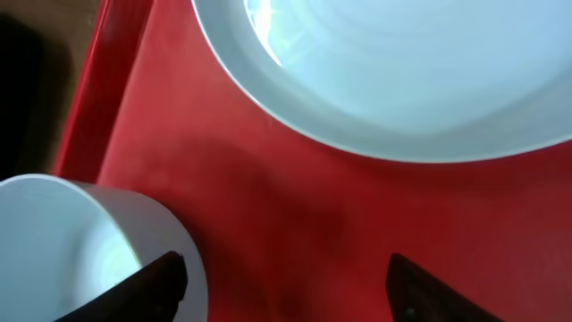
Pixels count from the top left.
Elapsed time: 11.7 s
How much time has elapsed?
The elapsed time is 11.7 s.
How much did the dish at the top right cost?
The photo can't tell me what it cost.
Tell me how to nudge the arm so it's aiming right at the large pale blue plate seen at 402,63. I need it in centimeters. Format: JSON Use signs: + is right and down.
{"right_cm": 4.7, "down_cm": -5.8}
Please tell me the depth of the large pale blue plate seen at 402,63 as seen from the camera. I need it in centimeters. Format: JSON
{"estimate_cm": 11.5}
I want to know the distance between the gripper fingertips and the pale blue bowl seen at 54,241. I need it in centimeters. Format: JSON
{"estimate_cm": 12.9}
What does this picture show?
It is a close-up of a pale, round-edged dish and a pale, cup-like container on a red surface, with dark gripper tips at the bottom edge.
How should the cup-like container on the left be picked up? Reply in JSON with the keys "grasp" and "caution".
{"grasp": "pinch the rim or wall gently with one finger inside and one outside", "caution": "avoid squeezing hard or tipping it, in case it holds something"}
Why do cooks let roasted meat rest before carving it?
Resting helps the meat keep more of its juices when it is cut.
